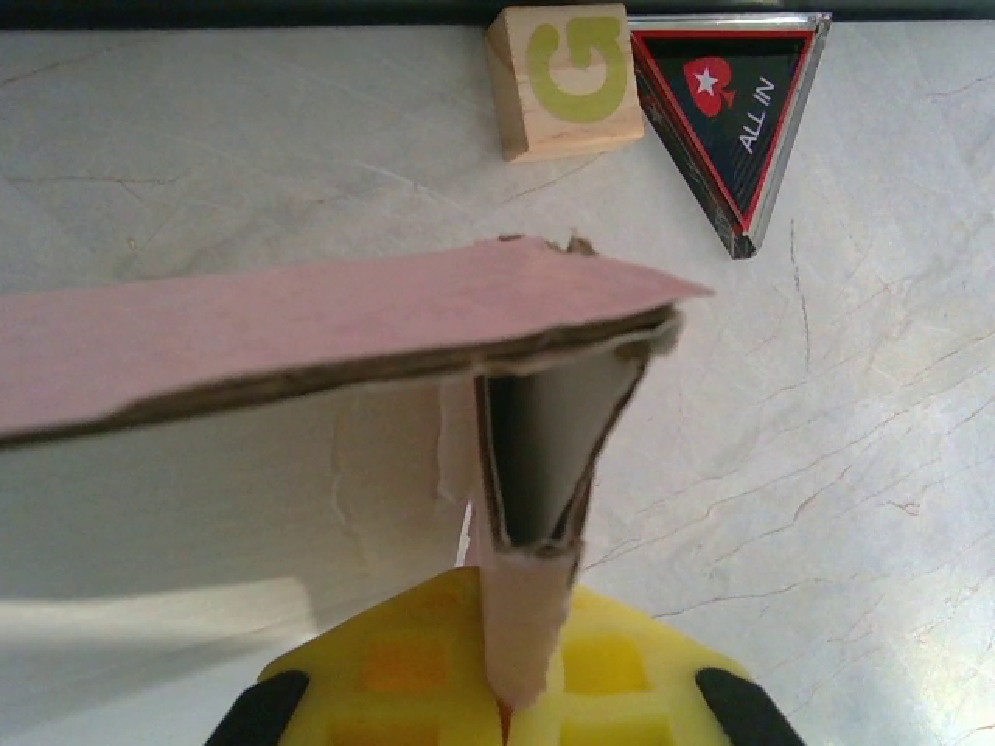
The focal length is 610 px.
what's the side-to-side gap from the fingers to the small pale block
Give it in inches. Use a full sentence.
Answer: I need to move sideways to line up with the small pale block, and the move is 0.5 in to the right.
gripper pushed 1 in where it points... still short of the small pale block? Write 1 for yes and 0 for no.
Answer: 1
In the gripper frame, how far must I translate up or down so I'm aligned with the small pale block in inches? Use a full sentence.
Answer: Looking through the wrist camera, the vertical separation between the gripper's forward line and the small pale block is 3.0 in up.
